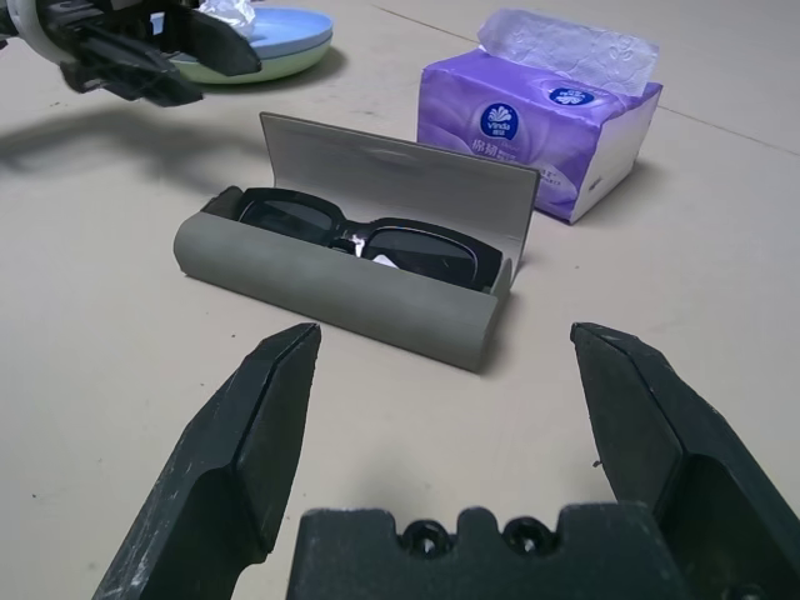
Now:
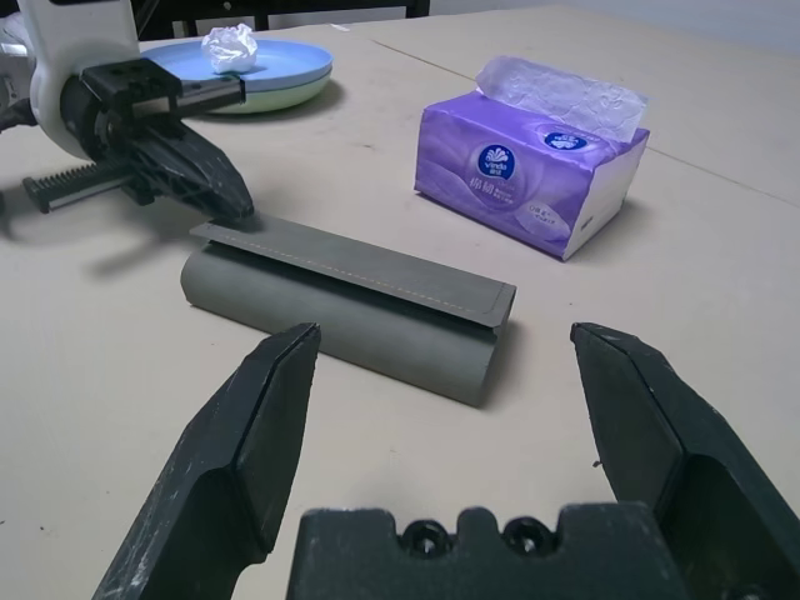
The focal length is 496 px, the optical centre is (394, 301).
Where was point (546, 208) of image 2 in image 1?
[552, 168]
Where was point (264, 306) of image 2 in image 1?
[257, 274]
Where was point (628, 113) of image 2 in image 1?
[638, 64]
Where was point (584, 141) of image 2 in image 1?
[591, 96]
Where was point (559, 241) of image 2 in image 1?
[565, 204]
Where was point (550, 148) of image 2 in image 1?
[555, 104]
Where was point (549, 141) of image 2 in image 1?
[554, 97]
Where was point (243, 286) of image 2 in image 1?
[235, 254]
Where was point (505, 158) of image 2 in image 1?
[508, 117]
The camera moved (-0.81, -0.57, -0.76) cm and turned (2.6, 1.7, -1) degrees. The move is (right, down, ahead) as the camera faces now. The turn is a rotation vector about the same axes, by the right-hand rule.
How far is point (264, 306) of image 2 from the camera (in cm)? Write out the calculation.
Match in image 1: (257, 274)
Lens distortion: small
With the camera's turn undone = (257, 274) rotated by (-2.6, -1.7, 1) degrees = (242, 294)
Disparity in x = 242 − 264 = -22 px
Pixels from centre = 242 − 394 = -152 px
Depth = (focal length × move right − pixels from centre × move ahead) / disparity = (496 × (-0.81) − (-152) × (-0.76)) / (-22) = (-401.76 − 115.52) / (-22) = -517.28 / (-22) = 23.5 cm
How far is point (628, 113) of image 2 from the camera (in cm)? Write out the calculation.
Match in image 1: (638, 64)
Lens distortion: small
With the camera's turn undone = (638, 64) rotated by (-2.6, -1.7, 1) degrees = (619, 98)
Disparity in y = 98 − 113 = -15 px
Pixels from centre = 98 − 301 = -203 px
Depth = (focal length × move down − pixels from centre × move ahead) / disparity = (496 × (-0.57) − (-203) × (-0.76)) / (-15) = (-282.72 − 154.28) / (-15) = -437 / (-15) = 29.1 cm
